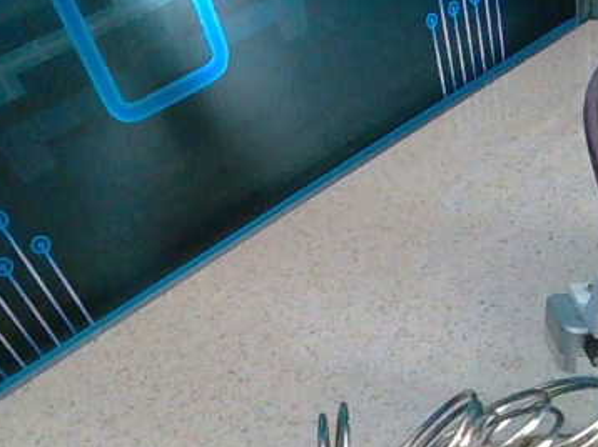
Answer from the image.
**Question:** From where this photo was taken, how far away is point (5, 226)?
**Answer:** Approximately 571 millimetres

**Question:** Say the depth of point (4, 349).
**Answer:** Approximately 599 millimetres

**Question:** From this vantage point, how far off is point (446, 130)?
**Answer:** Approximately 734 millimetres

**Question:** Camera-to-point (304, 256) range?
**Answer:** Approximately 610 millimetres

